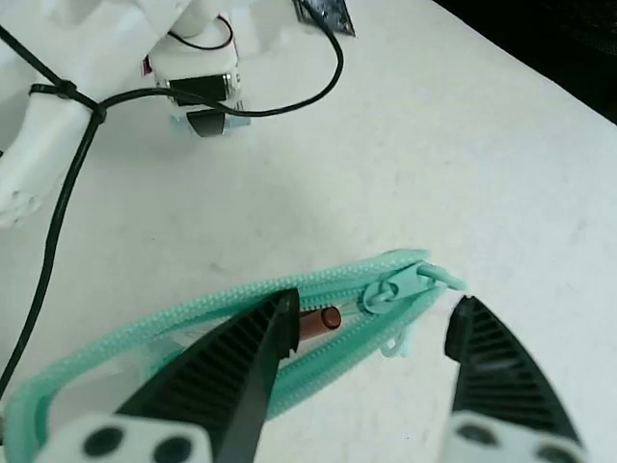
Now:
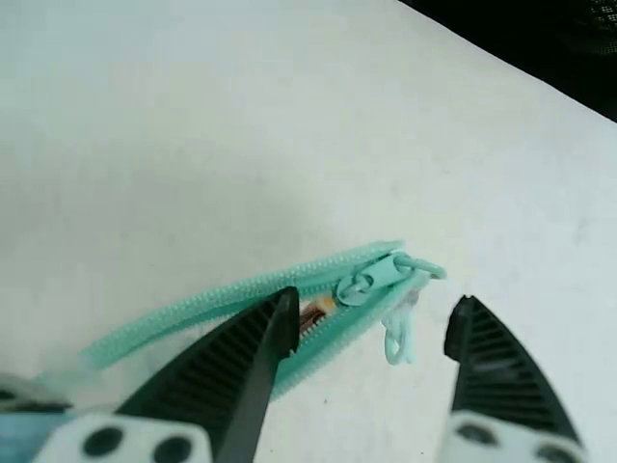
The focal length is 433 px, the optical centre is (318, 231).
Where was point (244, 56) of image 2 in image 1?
[256, 36]
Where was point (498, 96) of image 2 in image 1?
[511, 96]
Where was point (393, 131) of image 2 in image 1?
[403, 124]
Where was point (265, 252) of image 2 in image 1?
[267, 239]
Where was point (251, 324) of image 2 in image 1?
on the gripper
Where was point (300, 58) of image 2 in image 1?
[313, 42]
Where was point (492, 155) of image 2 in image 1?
[500, 156]
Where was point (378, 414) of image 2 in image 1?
[370, 406]
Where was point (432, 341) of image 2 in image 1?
[428, 338]
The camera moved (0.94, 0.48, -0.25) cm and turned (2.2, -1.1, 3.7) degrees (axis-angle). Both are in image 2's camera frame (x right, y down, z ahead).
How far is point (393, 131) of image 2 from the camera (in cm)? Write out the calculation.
In image 1: (403, 124)
Lens distortion: small
Corrected for the turn = (403, 124) rotated by (-2.2, 1.1, -3.7) degrees = (404, 136)
Shift in x = 404 - 393 = 11 px
Pixels from centre = 404 - 318 = 86 px
Depth = (focal length * move right - pixels from centre * move ahead) / shift = (433 * 0.94 - 86 * (-0.25)) / 11 = (407.02 - (-21.5)) / 11 = 428.52 / 11 = 39.0 cm
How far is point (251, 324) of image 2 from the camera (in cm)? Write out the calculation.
In image 1: it moves with the camera, so can't triangulate
Estimated depth ≈ 11.8 cm
